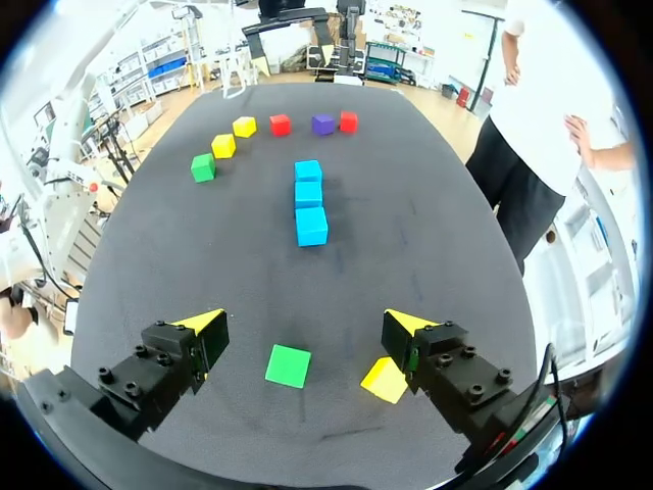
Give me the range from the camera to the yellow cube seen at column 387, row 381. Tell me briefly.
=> Roughly 13.6 cm.
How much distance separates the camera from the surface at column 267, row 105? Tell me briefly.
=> Depth: 44.3 cm.
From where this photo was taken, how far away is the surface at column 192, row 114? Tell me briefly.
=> Looks like 44.1 cm.
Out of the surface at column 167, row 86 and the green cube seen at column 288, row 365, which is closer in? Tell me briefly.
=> The green cube seen at column 288, row 365.
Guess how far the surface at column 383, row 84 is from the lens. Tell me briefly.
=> 280.5 cm.
